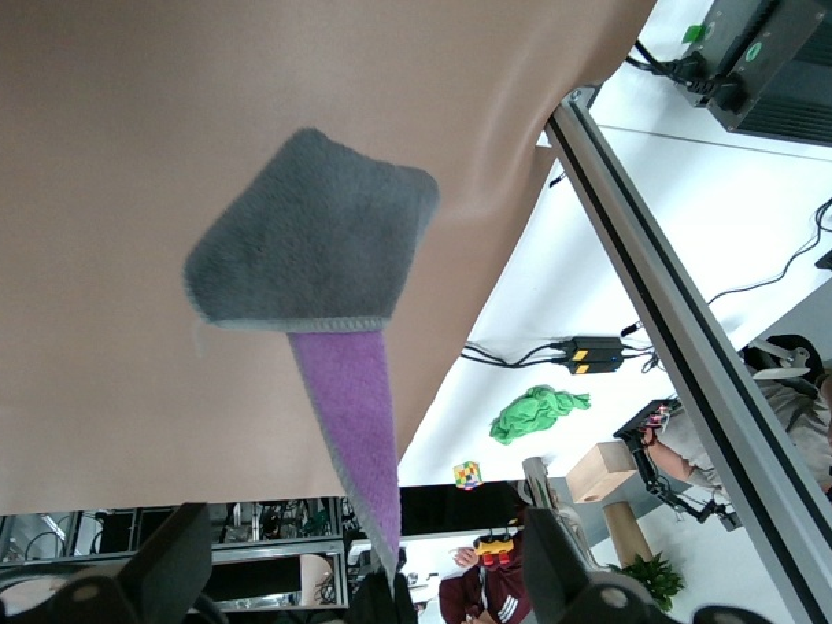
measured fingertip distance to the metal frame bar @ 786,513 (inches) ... 12
